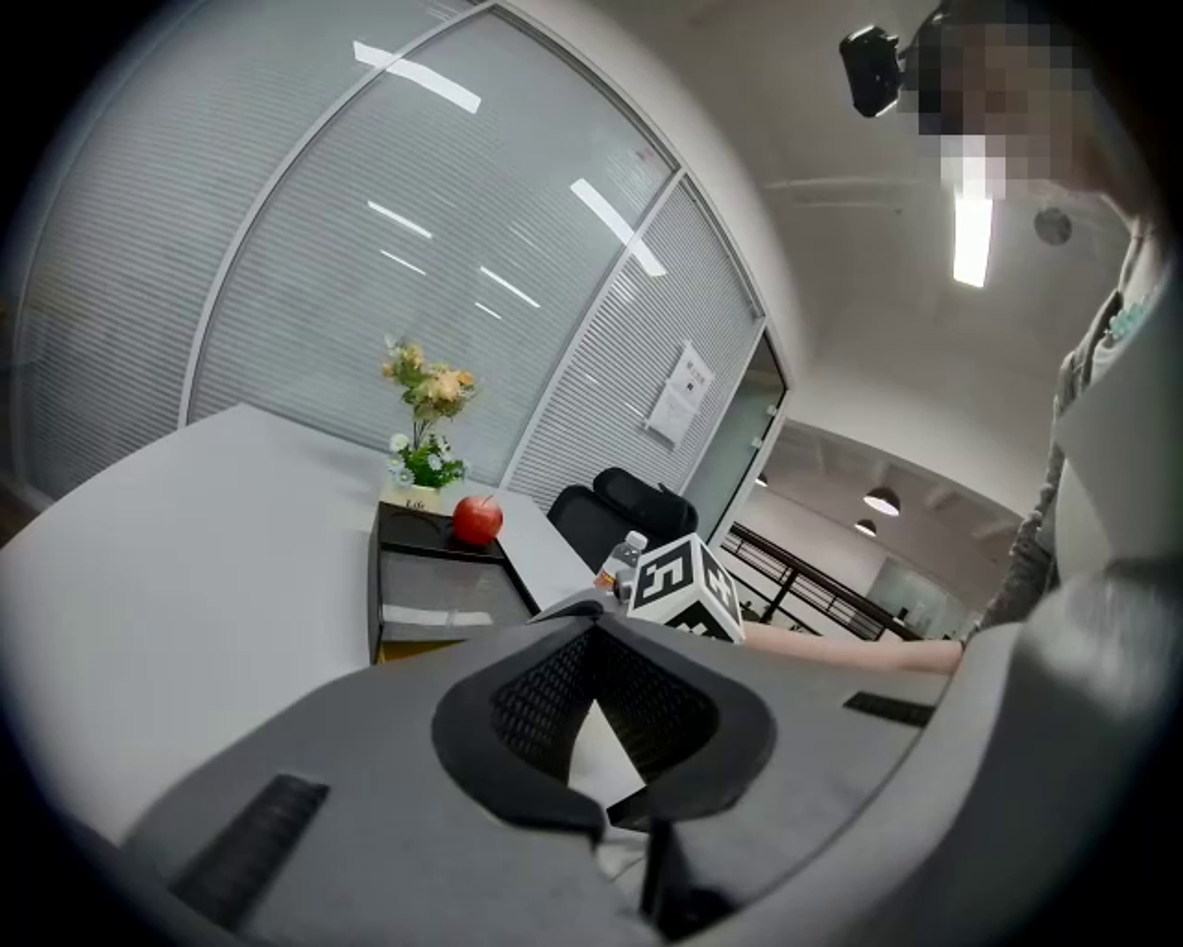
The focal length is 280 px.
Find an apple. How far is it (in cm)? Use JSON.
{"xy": [479, 518], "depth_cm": 41.1}
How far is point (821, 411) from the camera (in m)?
2.064
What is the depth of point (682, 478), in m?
1.719
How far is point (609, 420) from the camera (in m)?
1.239
